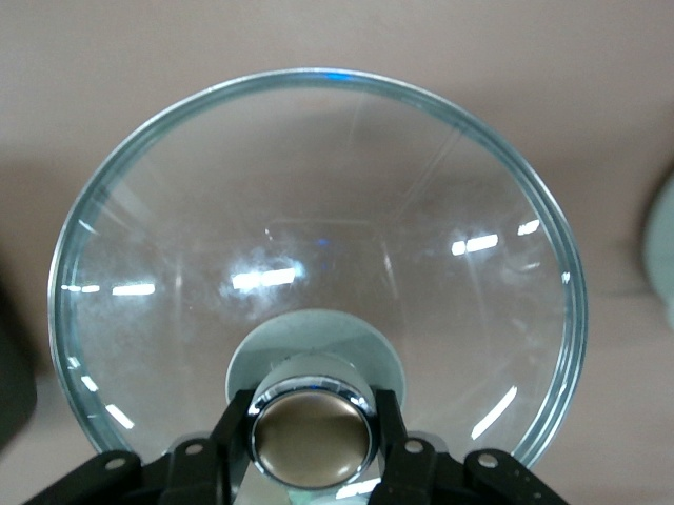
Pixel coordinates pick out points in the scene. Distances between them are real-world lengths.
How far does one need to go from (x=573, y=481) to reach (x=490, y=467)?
62.6 centimetres

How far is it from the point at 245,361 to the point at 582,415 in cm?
53.9

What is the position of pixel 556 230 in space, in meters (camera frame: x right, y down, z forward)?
(0.097, -0.012, 0.182)

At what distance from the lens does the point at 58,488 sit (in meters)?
0.10

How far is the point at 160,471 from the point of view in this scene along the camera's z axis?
0.365 ft

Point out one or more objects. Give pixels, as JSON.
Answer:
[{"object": "clear glass lid", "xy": [317, 254]}]

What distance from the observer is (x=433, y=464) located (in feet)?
0.36

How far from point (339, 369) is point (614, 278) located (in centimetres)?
42.3

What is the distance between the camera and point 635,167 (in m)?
0.39

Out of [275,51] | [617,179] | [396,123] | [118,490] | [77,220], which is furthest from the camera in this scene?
[617,179]

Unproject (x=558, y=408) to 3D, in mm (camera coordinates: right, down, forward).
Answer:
(99, 69, 183)

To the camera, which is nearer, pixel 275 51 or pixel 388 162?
pixel 388 162

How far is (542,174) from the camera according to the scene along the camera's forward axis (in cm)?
39.7

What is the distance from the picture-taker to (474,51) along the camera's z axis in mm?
352

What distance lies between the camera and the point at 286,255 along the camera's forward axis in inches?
15.09

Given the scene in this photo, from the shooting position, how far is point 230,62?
1.205 feet

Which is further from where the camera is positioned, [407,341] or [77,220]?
[407,341]

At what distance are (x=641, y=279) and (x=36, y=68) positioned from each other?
64.8 cm
